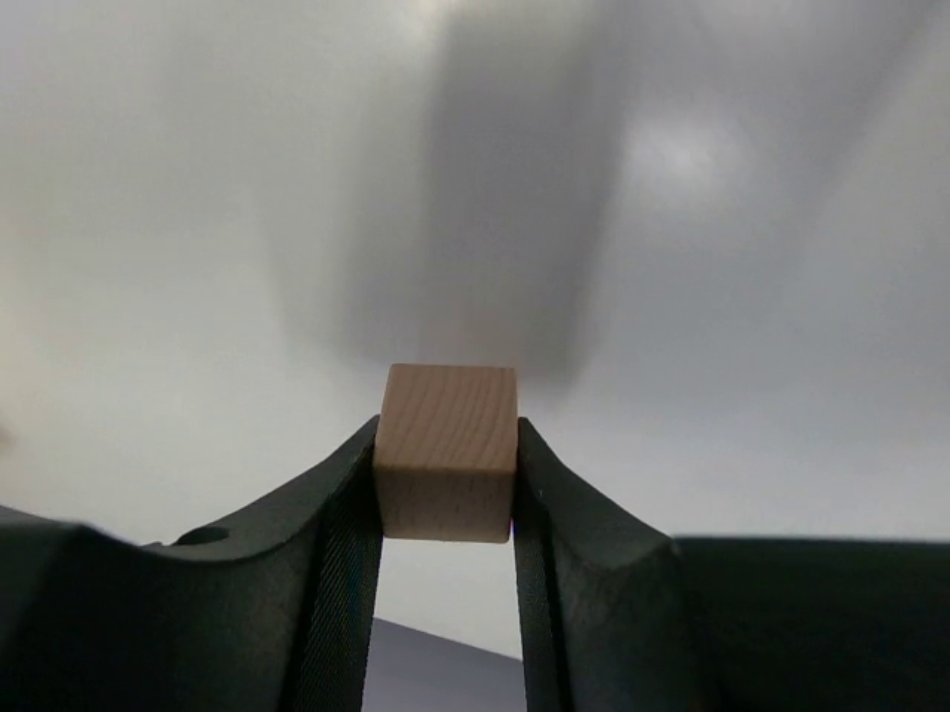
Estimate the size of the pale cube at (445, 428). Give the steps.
True size ≈ 4.0 cm
Edge pixels: (442, 540), (448, 365)
Size in the image = sqrt((448 - 442)^2 + (540 - 365)^2) = 175 px
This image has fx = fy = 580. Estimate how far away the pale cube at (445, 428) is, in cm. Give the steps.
Distance from the camera = focal length * true size / size in the image = 580 * 4.0 / 175 = 13.3 cm
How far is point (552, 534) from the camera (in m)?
0.08
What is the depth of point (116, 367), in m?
0.19
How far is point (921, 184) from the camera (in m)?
0.12
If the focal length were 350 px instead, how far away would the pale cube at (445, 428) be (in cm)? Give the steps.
Distance from the camera = focal length * true size / size in the image = 350 * 4.0 / 175 = 8.0 cm
